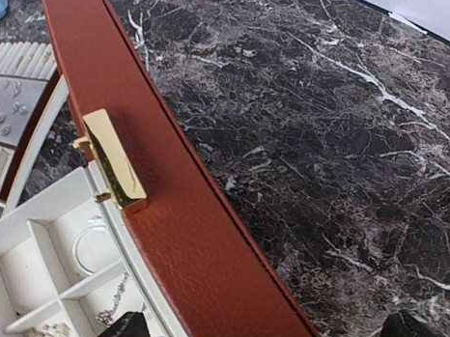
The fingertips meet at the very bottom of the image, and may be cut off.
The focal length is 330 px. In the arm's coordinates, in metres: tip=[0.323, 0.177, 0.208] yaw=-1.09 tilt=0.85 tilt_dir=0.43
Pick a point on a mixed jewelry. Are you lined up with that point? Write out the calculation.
Mixed jewelry: pixel (3, 115)
Where the gripper would land if lowered straight down: (265, 333)
Error right in the picture ~ -0.309 m
Error up in the picture ~ 0.188 m
Picture right, in the arm's axes = (cos(yaw), sin(yaw)) = (cos(-1.09), sin(-1.09)) = (0.462, -0.887)
Picture up, in the arm's axes = (-sin(yaw), cos(yaw)) = (0.887, 0.462)
Move = error right * picture right + error up * picture up = -0.309 * (0.462, -0.887) + 0.188 * (0.887, 0.462) = (0.024, 0.361) m
Goal = tip + move = (0.323, 0.177) + (0.024, 0.361) = (0.347, 0.538) m
Distance to move = sqrt(0.024**2 + 0.361**2) = 0.362 m
Lined up (within 0.02 m)? 0.362 >= 0.02, so no
